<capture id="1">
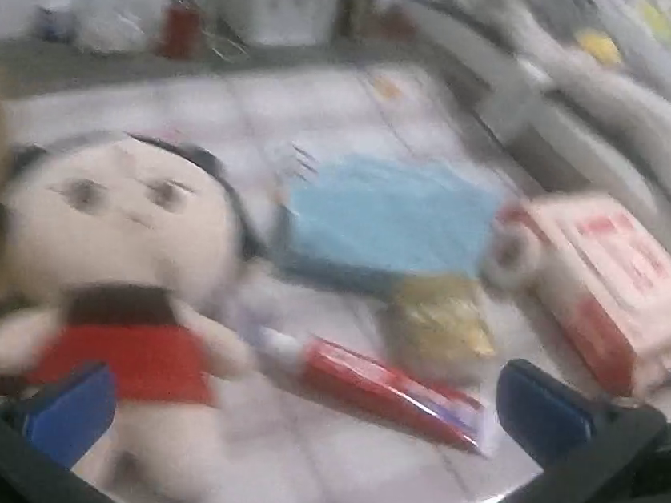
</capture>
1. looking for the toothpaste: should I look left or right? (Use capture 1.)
Right
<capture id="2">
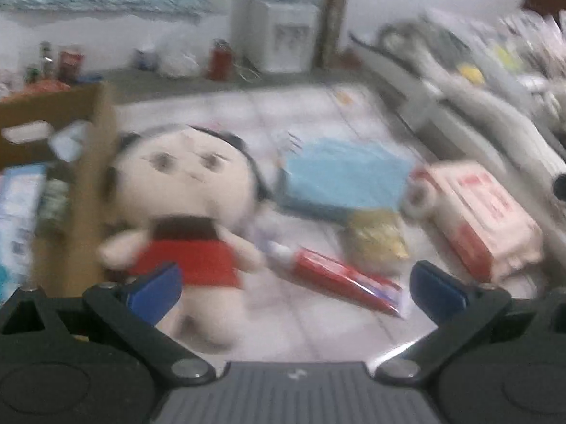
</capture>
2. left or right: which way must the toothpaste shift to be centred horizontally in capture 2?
Left
